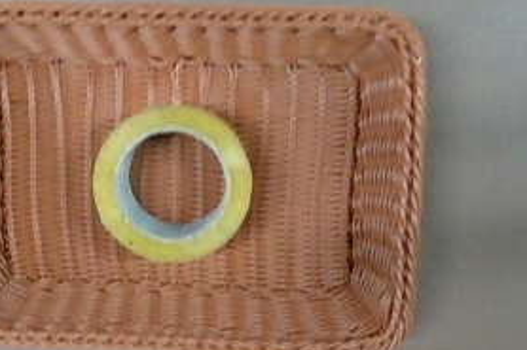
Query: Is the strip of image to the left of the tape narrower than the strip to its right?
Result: Yes.
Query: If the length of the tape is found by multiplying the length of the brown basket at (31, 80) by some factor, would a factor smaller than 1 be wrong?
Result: No.
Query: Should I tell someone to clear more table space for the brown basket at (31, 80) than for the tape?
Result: Yes.
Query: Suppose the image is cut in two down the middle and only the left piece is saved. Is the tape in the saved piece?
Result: Yes.
